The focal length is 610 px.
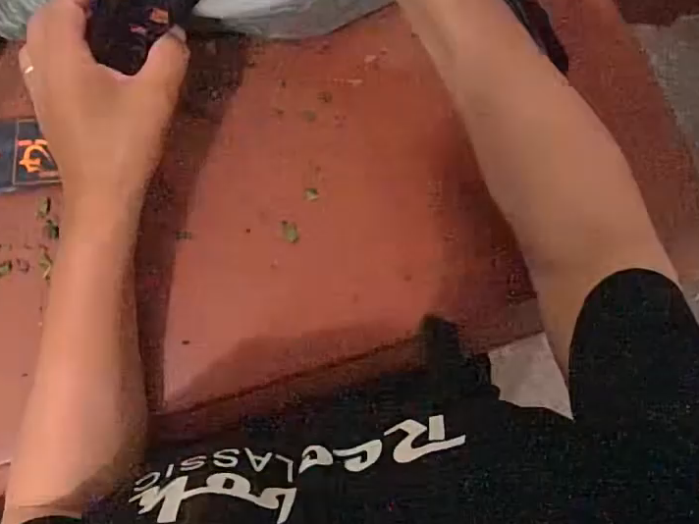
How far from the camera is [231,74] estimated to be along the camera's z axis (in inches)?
16.48

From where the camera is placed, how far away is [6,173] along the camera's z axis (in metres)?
0.386

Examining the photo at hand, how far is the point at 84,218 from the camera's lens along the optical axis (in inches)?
12.02

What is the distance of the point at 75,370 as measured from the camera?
316mm

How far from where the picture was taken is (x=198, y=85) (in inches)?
16.27

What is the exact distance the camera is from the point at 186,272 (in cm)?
39.3

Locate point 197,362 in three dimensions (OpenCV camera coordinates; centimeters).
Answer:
(-10.0, 6.6, 38.5)

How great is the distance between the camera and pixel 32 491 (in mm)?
305

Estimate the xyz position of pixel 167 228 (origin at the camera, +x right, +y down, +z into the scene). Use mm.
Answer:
(-121, -24, 397)

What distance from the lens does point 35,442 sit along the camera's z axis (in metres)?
0.310

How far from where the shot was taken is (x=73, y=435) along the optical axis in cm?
31.4

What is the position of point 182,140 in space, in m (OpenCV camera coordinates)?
(-0.112, -0.088, 0.408)
